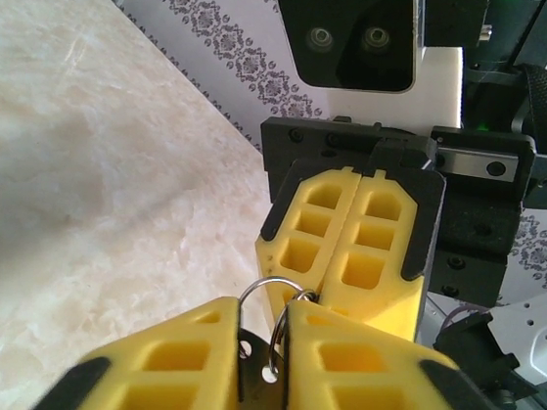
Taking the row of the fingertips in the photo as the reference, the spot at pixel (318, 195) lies above it.
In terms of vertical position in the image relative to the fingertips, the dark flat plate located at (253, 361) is further down.
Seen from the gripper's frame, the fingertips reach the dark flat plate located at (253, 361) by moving 3 millimeters to the left, 11 millimeters down and 3 millimeters back.
